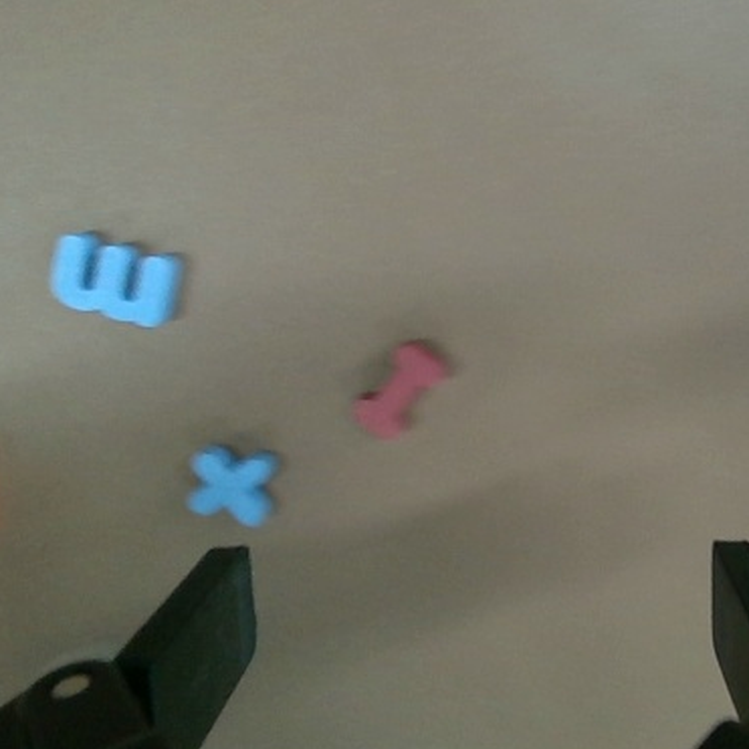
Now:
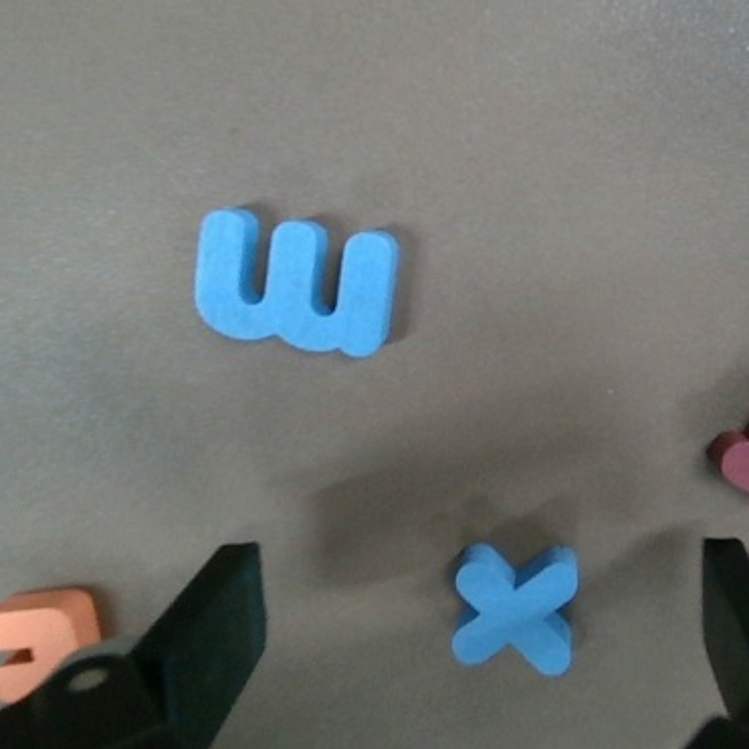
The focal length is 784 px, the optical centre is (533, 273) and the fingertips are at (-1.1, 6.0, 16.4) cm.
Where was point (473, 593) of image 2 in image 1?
[205, 472]
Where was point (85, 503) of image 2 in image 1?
out of view
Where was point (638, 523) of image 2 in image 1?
[310, 443]
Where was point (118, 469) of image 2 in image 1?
[2, 379]
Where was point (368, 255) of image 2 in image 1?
[155, 269]
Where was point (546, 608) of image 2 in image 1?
[251, 485]
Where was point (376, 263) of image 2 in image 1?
[159, 274]
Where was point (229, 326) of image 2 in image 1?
[71, 301]
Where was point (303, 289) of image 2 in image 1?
[117, 285]
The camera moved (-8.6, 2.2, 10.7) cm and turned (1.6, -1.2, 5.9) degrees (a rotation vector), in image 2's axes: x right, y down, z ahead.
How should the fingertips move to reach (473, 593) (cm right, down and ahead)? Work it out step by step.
Same point in image 1: (205, 472)
Lens distortion: small
With the camera's turn undone = (205, 472) rotated by (-1.6, 1.2, -5.9) degrees = (245, 526)
Disparity in x = 245 - 473 = -228 px
Pixels from centre = 245 - 533 = -288 px
Depth = (focal length * move right - pixels from centre * move ahead) / disparity = (784 * (-8.6) - (-288) * 10.7) / (-228) = (-6742.4 - (-3081.6)) / (-228) = -3660.8 / (-228) = 16.1 cm
Right of the camera = (x - centre x) * depth / focal length = (473 - 533) * 16.1 / 784 = -1.2 cm
Down from the camera = (y - centre y) * depth / focal length = (593 - 273) * 16.1 / 784 = 6.6 cm
From the fingertips = (right, down, depth) - fingertips = (-1.2, 6.6, 16.1) - (-1.1, 6.0, 16.4) = (-0.1, 0.6, -0.3) cm
Between the fingers? yes
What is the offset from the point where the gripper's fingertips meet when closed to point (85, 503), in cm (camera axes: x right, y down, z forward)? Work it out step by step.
Same point in image 1: out of view, so can't triangulate
Depth by eye ≈ 16.2 cm
Right of the camera ≈ -9.4 cm
Down from the camera ≈ 4.8 cm
From the fingertips = (right, down, depth) - fingertips = (-9.4, 4.8, 16.2) - (-1.1, 6.0, 16.4) = (-8.3, -1.2, -0.2) cm
Between the fingers? no
